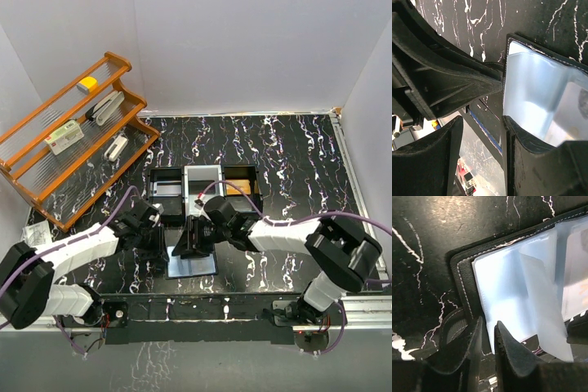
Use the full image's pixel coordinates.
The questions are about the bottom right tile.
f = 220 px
How far do you reckon the card holder at (500, 277) is from the spot at (536, 326), in cm? Leave out the unit.

5.7

How far does the camera sit from the card holder at (500, 277), in cm? Leave out the unit.

14.3

Estimate, in the real 3D scene, the distance from the spot at (496, 279) to the spot at (460, 259). Measure in cm. Leave out the unit.

2.8

Which object lies further away from the lens, the spot at (536, 326) or the spot at (536, 213)?

spot at (536, 326)

